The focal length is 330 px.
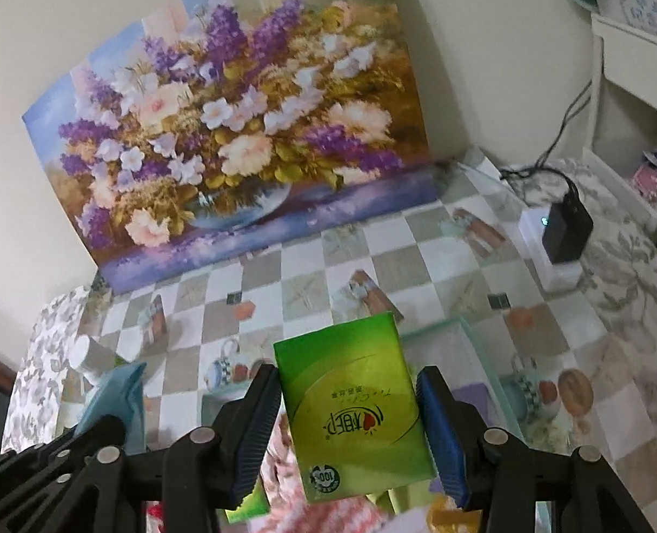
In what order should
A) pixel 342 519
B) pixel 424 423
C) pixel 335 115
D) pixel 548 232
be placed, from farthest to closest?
pixel 335 115 > pixel 548 232 > pixel 342 519 > pixel 424 423

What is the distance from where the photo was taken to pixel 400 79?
37.4cm

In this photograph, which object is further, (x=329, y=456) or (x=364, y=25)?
(x=364, y=25)

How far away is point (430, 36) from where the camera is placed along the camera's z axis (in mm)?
384

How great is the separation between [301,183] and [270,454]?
0.345 meters

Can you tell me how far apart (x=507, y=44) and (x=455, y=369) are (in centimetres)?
48.5

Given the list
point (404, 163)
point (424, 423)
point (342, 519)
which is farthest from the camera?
point (404, 163)

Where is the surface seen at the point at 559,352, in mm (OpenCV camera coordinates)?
(243, 88, 281)

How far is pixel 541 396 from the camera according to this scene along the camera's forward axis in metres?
0.259

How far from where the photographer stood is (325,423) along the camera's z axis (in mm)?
102

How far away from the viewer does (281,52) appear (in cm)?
35.1

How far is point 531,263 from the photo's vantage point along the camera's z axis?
0.360 metres

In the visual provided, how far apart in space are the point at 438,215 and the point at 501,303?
16.6cm

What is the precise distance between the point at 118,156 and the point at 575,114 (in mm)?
768

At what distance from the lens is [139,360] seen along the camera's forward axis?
1.427 feet

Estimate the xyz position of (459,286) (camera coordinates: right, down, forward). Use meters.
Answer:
(0.153, 0.022, 0.365)

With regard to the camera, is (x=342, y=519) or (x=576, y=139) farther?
(x=576, y=139)

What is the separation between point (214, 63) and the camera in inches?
13.88

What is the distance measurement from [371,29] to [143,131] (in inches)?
13.20

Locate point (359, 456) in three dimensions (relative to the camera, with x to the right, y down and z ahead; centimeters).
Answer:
(1.0, 6.2, 9.5)

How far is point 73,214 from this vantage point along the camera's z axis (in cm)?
45.2

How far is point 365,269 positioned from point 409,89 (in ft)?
0.810

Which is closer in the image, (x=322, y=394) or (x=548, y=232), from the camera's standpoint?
(x=322, y=394)
